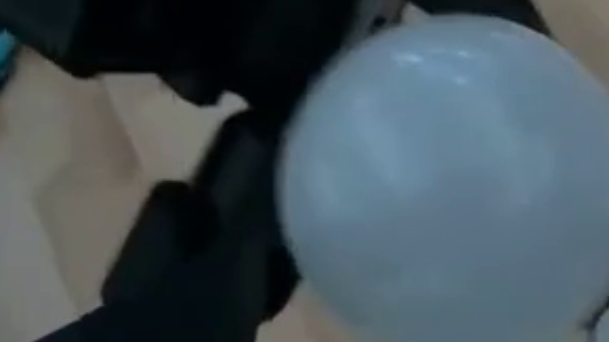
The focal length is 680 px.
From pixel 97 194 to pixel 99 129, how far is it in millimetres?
47

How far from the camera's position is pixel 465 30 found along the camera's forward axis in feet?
0.350

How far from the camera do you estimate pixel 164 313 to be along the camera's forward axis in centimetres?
8.0

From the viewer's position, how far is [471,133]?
101 mm

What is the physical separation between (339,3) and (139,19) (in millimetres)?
46

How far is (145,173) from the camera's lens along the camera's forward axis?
17.91 inches

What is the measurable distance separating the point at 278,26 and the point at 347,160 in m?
0.065

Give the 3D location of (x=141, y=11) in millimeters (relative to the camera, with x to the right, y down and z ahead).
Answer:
(-32, -32, 143)

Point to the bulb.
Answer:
(460,187)

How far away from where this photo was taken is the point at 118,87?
49.3cm

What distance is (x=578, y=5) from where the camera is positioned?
1.081ft

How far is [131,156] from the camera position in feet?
1.530

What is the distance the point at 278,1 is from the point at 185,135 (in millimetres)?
296

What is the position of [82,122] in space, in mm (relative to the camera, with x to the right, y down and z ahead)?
(-150, -34, 501)

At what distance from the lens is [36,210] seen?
1.637 feet
